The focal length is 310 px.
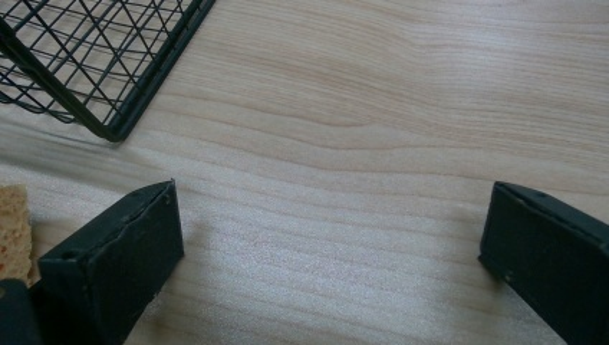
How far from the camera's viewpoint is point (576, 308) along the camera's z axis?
0.062m

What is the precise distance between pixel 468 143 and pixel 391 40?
0.186ft

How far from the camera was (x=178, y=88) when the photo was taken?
12.5 cm

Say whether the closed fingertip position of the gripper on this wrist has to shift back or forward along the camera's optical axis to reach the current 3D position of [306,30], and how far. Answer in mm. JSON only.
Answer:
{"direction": "forward", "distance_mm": 27}

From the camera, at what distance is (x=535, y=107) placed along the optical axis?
120 millimetres

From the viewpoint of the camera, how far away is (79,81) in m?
0.126

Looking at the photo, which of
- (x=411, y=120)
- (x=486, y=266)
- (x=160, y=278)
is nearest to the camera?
(x=160, y=278)

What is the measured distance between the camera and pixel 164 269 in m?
0.073

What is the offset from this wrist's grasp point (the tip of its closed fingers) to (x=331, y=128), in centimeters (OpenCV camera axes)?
(0.1, -2.3, 0.4)

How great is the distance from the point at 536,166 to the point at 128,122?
147mm

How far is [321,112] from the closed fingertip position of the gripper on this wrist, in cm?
3.0

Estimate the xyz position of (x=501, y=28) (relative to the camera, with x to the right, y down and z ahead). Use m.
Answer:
(0.089, -0.065, 0.140)

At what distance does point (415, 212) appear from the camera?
3.99 inches

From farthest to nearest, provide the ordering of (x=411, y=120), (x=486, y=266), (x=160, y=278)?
(x=411, y=120) → (x=486, y=266) → (x=160, y=278)

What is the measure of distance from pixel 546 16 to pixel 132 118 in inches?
7.29

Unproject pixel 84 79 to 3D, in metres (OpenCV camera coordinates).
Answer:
(-0.090, -0.038, 0.126)

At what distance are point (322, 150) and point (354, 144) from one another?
12 millimetres

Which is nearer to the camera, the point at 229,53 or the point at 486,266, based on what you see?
the point at 486,266

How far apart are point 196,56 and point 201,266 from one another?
0.290 feet

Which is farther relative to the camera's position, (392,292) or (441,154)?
(441,154)

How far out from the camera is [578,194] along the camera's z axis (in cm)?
10.4

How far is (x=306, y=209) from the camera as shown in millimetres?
102

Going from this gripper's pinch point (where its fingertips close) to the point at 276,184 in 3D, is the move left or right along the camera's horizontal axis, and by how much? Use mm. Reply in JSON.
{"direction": "left", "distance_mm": 18}

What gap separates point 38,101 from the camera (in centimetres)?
11.7

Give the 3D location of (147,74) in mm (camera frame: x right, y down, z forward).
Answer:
(-62, -39, 123)

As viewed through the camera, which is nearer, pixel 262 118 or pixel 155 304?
pixel 155 304
